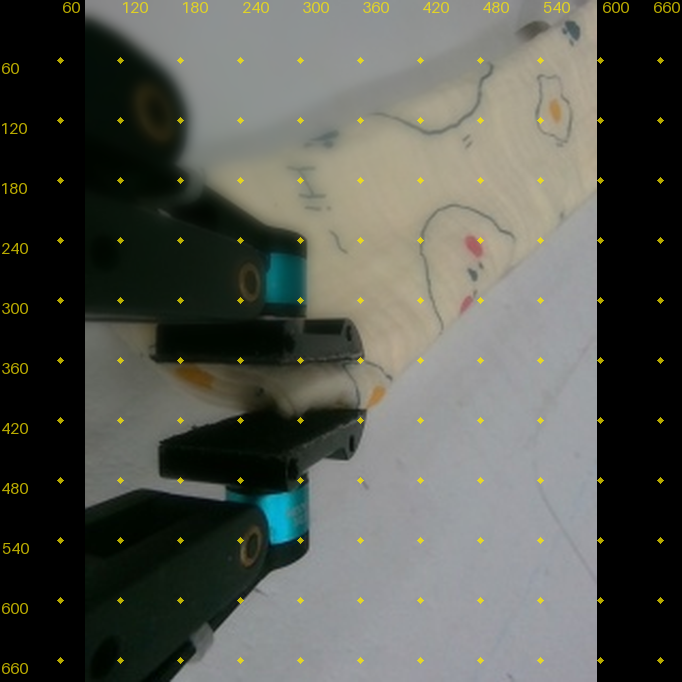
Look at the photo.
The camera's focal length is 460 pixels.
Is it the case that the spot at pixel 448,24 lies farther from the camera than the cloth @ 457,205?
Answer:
Yes
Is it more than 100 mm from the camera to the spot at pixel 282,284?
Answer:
No
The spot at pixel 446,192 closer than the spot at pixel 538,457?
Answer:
Yes
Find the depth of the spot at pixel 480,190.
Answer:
165 mm
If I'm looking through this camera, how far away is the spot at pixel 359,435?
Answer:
98 mm
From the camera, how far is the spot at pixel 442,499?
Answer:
157 mm
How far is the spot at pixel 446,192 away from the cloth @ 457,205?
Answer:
6 mm
